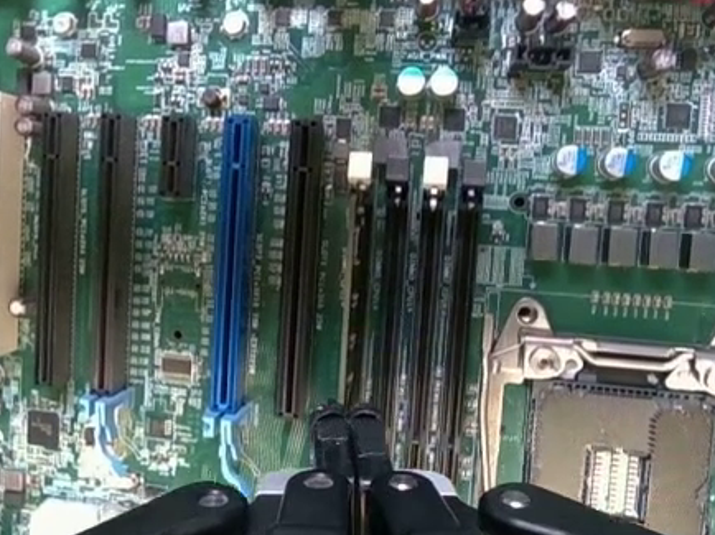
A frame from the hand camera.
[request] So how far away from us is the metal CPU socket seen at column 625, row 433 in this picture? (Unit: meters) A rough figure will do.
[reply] 0.19 m.
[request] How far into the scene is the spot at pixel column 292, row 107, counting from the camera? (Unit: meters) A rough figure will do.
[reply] 0.20 m.
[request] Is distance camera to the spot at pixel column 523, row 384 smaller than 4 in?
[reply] Nope.
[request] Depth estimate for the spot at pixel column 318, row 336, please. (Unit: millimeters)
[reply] 202 mm.
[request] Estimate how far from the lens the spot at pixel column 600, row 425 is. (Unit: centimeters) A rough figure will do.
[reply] 19 cm.
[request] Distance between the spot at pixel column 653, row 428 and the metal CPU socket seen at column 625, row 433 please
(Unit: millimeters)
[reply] 8 mm.
